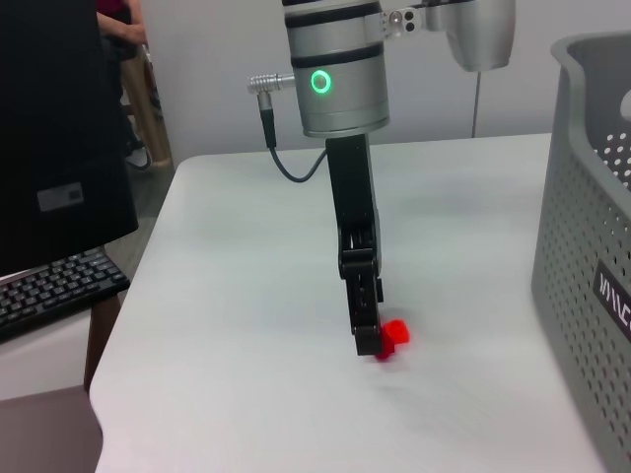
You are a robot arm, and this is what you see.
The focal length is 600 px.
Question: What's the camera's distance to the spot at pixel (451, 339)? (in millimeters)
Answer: 441

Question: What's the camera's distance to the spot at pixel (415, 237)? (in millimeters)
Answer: 556

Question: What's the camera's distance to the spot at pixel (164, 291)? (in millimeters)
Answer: 516

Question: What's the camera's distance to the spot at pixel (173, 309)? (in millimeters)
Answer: 494

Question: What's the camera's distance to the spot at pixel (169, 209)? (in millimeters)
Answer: 635

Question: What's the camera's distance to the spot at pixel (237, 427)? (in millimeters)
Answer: 388

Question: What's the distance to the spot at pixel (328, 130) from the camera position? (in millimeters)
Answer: 328

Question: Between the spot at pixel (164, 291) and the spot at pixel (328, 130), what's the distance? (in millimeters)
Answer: 257

